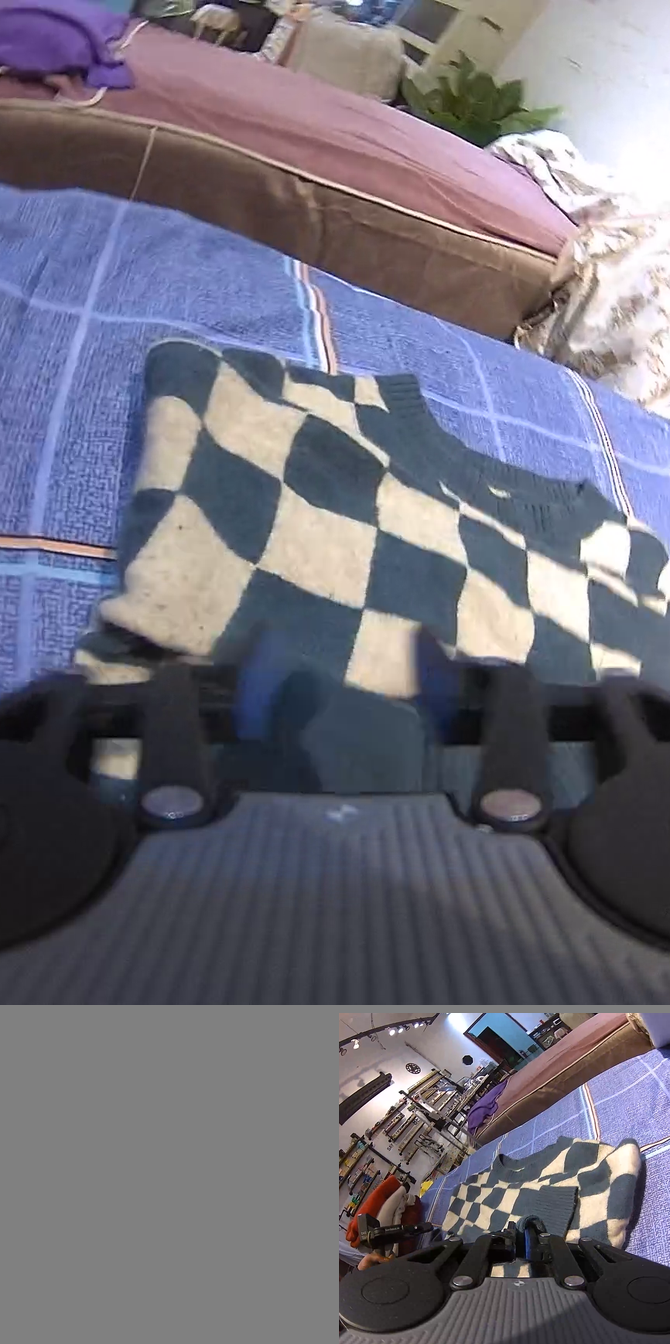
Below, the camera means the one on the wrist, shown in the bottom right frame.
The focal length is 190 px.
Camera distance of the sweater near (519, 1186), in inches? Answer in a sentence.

In this image, the depth of the sweater near (519, 1186) is roughly 12.3 inches.

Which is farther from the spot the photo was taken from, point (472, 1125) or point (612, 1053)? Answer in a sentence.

Between point (472, 1125) and point (612, 1053), the more distant from the lens is point (472, 1125).

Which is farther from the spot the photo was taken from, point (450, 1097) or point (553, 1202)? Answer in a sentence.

Of point (450, 1097) and point (553, 1202), the one farther from the camera is point (450, 1097).

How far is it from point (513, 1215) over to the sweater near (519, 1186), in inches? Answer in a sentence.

The vector from point (513, 1215) to the sweater near (519, 1186) has a length of 2.1 inches.

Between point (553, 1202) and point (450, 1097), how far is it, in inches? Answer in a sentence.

The segment joining point (450, 1097) and point (553, 1202) has a length of 186.7 inches.

